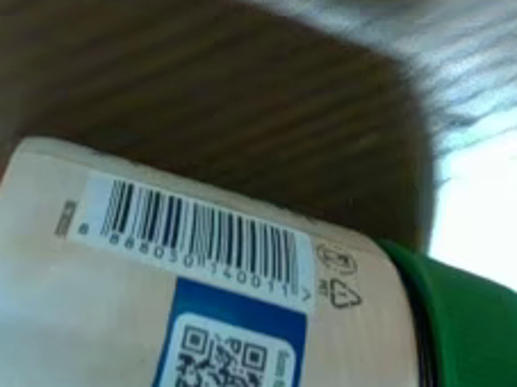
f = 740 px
The longest visible dimension of the printed barcode at (247, 256) is 30 mm.
